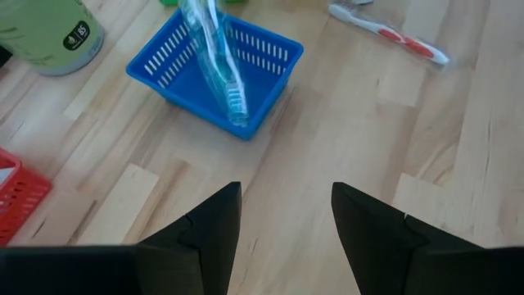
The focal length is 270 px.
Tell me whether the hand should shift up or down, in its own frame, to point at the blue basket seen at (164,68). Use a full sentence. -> In the gripper frame, pointing straight at the blue basket seen at (164,68) requires the gripper to move up.
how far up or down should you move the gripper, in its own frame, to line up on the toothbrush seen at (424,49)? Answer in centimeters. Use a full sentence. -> The up/down move of the end effector in its own frame that lines it up with the toothbrush seen at (424,49) is 6.1 centimeters up.
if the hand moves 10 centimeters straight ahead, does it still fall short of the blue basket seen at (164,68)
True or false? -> True.
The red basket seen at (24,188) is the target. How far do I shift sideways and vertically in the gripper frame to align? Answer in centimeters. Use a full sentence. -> Aligning the claw with the red basket seen at (24,188) in the gripper's own frame takes 24.5 centimeters to the left and 6.8 centimeters down.
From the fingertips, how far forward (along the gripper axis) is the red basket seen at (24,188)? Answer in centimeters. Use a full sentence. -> The approach depth from the fingertips to the red basket seen at (24,188) is about 13.1 centimeters.
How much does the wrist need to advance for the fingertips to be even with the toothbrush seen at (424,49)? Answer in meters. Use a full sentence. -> Along the gripper's pointing direction, the toothbrush seen at (424,49) lies ahead of the fingertips by 0.238 meters.
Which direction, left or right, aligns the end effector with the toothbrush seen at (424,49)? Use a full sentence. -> For alignment with the toothbrush seen at (424,49), the direction of travel is right.
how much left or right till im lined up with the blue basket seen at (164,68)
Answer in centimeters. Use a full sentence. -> The horizontal offset in the image from the tool tip to the blue basket seen at (164,68) is 12.7 centimeters to the left.
